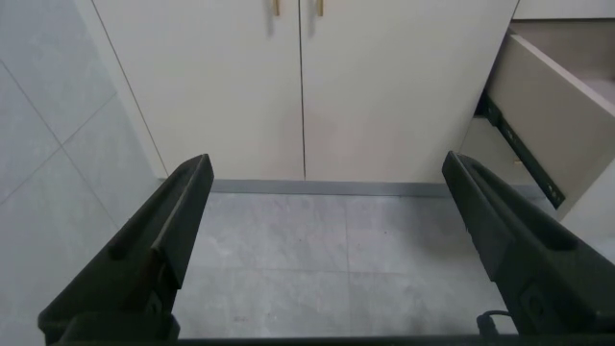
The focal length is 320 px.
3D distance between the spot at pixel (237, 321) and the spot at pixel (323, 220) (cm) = 37.8
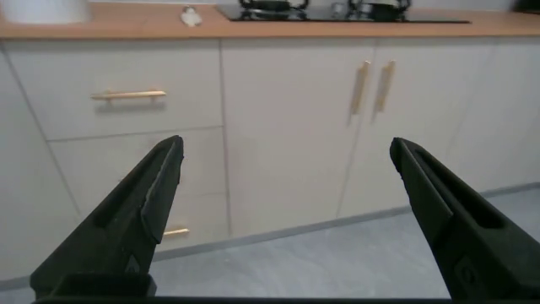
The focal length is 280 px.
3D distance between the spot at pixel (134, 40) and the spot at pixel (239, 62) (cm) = 21.9
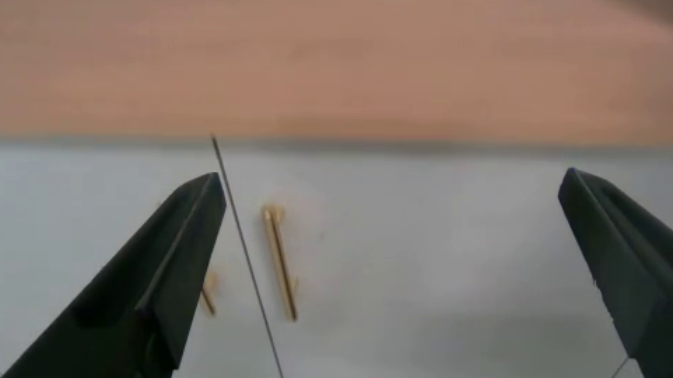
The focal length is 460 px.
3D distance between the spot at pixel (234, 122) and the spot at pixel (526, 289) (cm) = 30.5
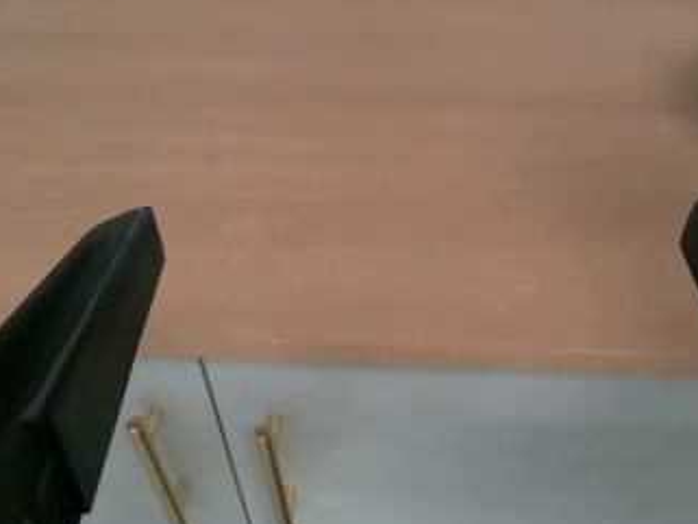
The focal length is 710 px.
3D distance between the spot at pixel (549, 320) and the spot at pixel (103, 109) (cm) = 39.2
